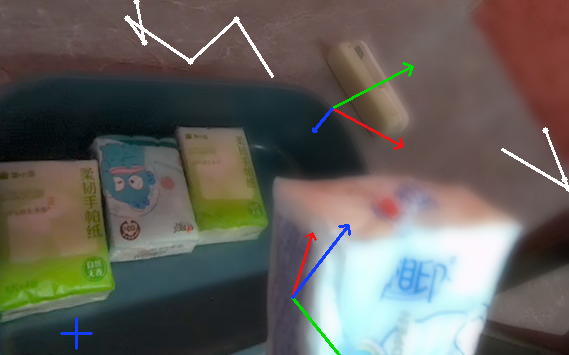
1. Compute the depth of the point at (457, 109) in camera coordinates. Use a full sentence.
In this image, the depth of the point at (457, 109) is roughly 592 mm.
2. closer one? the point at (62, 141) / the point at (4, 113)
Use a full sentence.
For the point at (62, 141) versus the point at (4, 113), closer to the camera is the point at (4, 113).
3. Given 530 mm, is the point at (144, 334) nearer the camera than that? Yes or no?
Yes
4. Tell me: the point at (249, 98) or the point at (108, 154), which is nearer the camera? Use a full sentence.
Comparing the point at (249, 98) and the point at (108, 154), the smaller distance from the camera belongs to the point at (108, 154).
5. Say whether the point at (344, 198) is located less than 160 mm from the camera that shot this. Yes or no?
Yes
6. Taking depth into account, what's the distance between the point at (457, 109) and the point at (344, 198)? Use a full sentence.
The segment joining the point at (457, 109) and the point at (344, 198) has a length of 552 mm.
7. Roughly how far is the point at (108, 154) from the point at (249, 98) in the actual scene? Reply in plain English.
Straight-line distance, the point at (108, 154) to the point at (249, 98): 102 mm.
